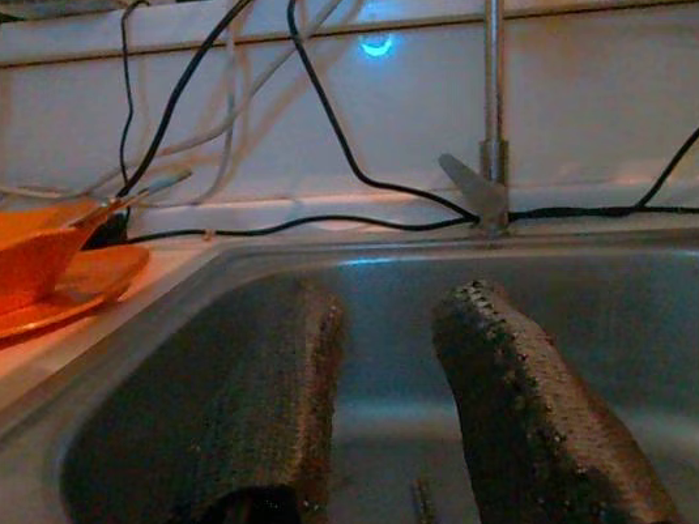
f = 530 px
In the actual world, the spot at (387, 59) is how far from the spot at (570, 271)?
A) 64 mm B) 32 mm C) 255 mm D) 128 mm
C)
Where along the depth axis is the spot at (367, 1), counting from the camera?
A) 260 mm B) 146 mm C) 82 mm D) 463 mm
D)
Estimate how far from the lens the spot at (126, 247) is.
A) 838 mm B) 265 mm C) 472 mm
C)
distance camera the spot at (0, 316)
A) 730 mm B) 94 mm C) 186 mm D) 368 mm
D)
